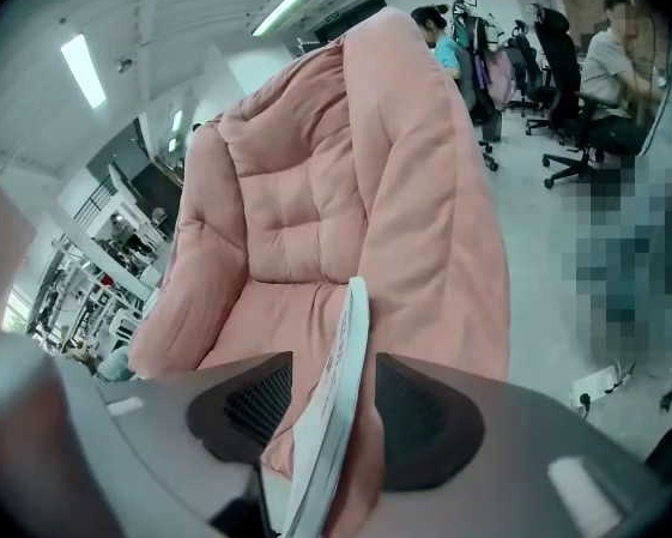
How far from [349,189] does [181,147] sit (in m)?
4.938

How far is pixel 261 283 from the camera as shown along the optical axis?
0.458 meters

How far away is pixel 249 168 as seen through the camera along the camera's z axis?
1.287 ft

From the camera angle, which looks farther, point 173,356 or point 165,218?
point 165,218

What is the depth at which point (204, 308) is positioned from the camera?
0.353 meters

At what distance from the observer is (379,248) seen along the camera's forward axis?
6.38 inches

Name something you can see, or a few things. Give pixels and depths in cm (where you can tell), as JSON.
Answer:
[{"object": "book", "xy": [337, 386]}, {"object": "pink chair", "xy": [304, 194], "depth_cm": 36.4}]

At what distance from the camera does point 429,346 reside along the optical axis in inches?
4.20

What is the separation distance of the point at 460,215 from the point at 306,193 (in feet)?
1.035

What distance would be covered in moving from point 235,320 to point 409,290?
40.4 centimetres

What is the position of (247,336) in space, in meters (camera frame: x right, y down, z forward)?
(-0.194, 0.148, 0.363)

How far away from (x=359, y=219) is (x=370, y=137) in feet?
0.441

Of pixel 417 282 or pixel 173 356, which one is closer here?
pixel 417 282

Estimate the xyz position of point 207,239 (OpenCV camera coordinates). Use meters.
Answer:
(-0.326, -0.076, 0.404)

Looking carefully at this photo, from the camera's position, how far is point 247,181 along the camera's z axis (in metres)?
0.414

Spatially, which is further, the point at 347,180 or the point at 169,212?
the point at 169,212

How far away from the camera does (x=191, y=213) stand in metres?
0.389

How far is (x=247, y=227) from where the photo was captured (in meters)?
0.451
